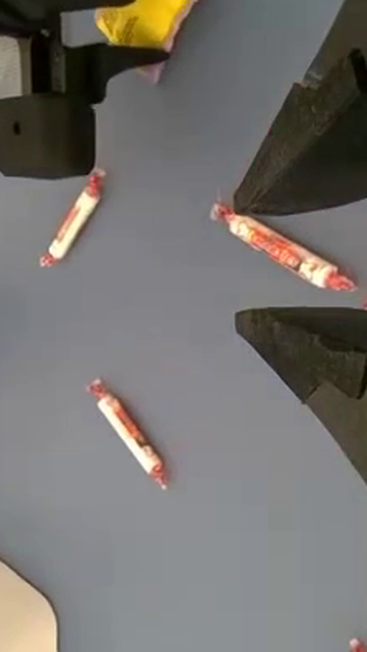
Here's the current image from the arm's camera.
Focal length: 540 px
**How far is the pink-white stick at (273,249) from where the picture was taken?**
Approximately 280 mm.

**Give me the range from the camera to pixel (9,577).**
Depth: 513 mm.

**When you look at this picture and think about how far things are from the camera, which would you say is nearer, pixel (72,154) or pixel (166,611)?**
Pixel (72,154) is closest.

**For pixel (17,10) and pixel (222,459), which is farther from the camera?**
Pixel (222,459) is the farther one.

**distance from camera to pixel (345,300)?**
Looks like 268 mm.

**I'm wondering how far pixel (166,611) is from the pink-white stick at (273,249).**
About 276 mm, straight-line.

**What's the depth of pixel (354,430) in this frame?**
62 mm or so.

